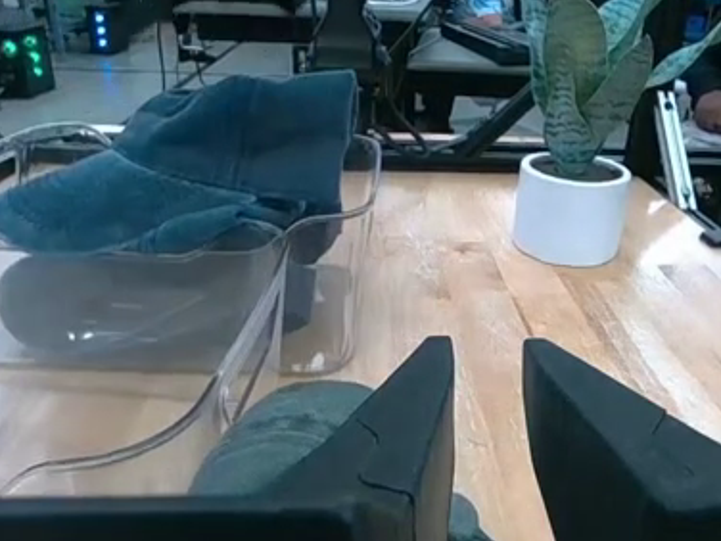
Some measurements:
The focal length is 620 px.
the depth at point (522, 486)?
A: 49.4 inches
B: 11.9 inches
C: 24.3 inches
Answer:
B
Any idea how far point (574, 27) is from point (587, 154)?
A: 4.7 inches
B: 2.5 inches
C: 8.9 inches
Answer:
A
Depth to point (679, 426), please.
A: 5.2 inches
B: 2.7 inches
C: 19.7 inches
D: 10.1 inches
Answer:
B
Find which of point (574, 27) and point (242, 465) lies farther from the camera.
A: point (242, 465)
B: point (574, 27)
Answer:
B
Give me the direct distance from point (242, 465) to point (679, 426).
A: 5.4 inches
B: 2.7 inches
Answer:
A
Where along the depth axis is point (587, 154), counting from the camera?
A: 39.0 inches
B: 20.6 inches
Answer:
B
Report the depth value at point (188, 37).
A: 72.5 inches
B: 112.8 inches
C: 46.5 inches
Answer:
C
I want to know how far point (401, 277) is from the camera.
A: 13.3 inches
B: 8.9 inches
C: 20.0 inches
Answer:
C
